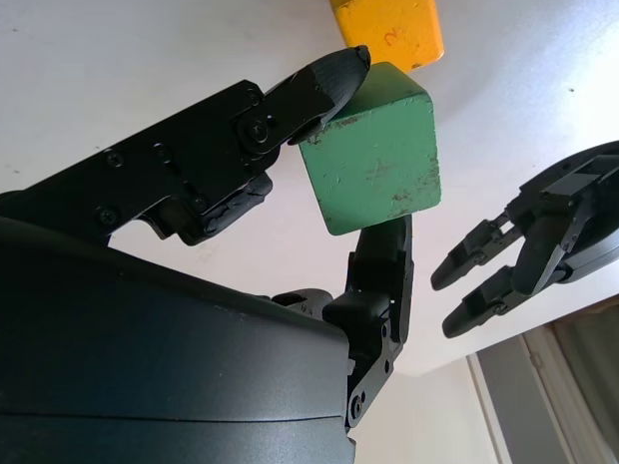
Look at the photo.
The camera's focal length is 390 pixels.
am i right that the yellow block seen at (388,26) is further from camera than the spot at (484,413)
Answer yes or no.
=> No.
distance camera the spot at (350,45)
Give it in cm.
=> About 20.6 cm.
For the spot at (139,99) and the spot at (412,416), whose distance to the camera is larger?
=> The spot at (412,416).
